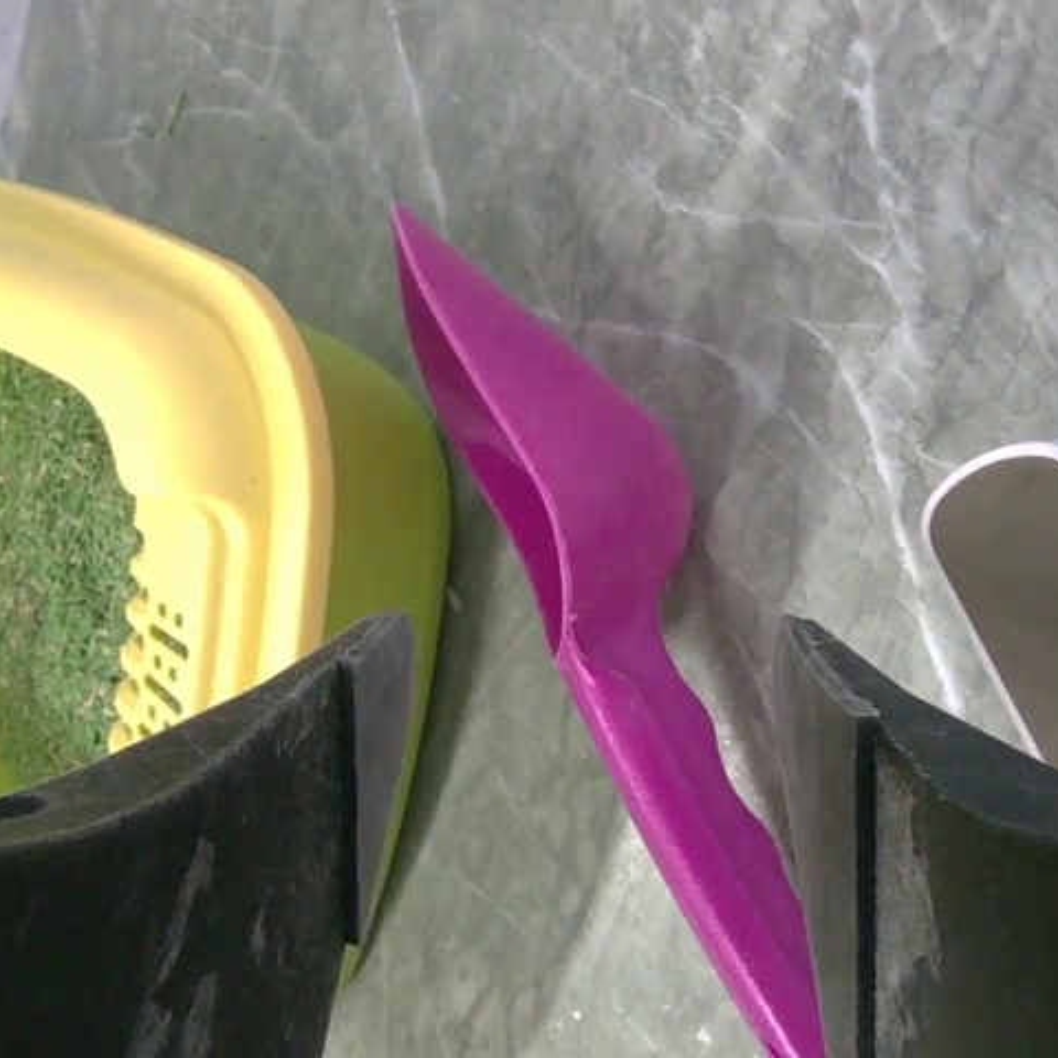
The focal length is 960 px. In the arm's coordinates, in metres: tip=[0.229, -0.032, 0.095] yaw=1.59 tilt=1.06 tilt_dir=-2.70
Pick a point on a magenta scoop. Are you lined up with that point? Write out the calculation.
Magenta scoop: pixel (576, 463)
Where the gripper would land if it went straight down: (837, 621)
Offset right in the picture ≈ -0.034 m
Offset up in the picture ≈ 0.034 m
Picture right, in the arm's axes = (cos(yaw), sin(yaw)) = (cos(1.59), sin(1.59)) = (-0.019, 1.000)
Picture up, in the arm's axes = (-sin(yaw), cos(yaw)) = (-1.000, -0.019)
Move = offset right · picture right + offset up · picture up = -0.034 · (-0.019, 1.000) + 0.034 · (-1.000, -0.019) = (-0.033, -0.035) m
Target = tip + move = (0.229, -0.032) + (-0.033, -0.035) = (0.196, -0.067) m
Distance to move = √((-0.033)² + (-0.035)²) = 0.048 m
Lined up (within 0.02 m)? 0.048 ≥ 0.02, so no
